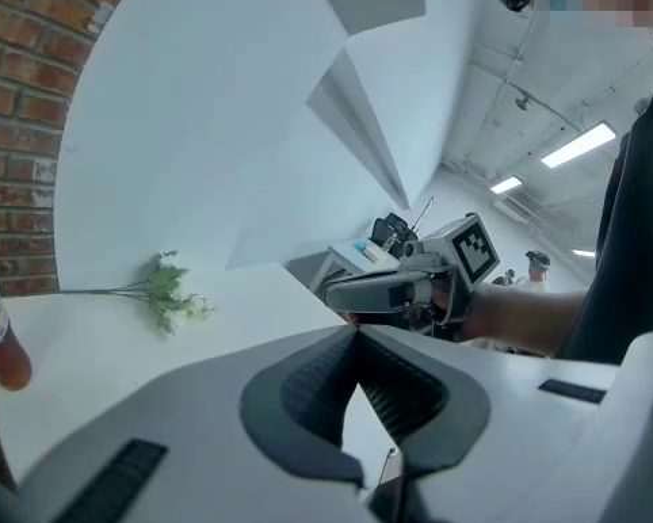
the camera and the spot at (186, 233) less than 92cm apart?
yes
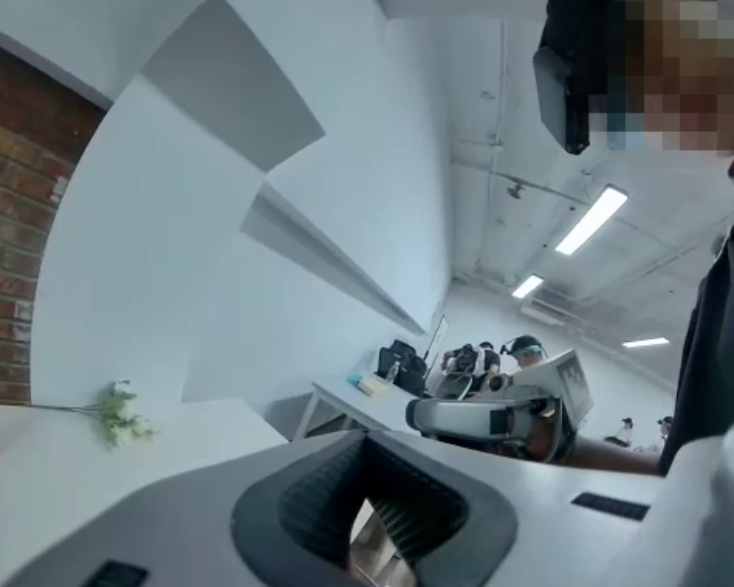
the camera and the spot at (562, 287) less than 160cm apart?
no
